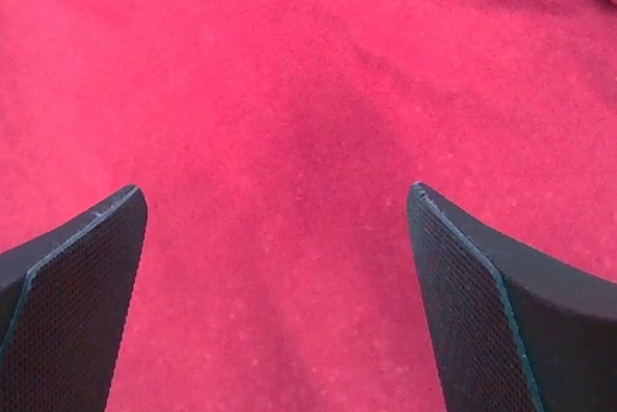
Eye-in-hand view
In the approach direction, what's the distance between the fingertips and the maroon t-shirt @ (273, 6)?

Roughly 14.0 centimetres

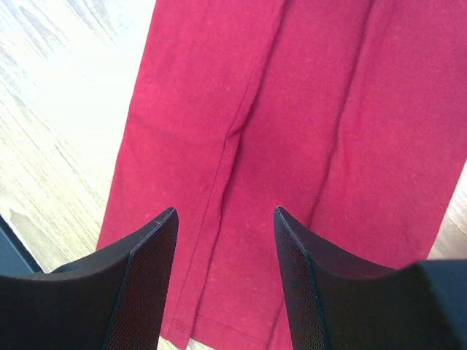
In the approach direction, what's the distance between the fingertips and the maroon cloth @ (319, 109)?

Roughly 11.1 centimetres

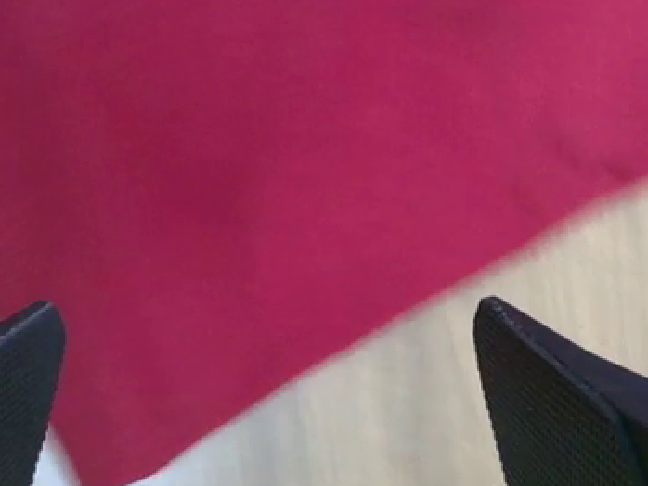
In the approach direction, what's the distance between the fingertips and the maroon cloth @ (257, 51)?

Roughly 13.9 centimetres

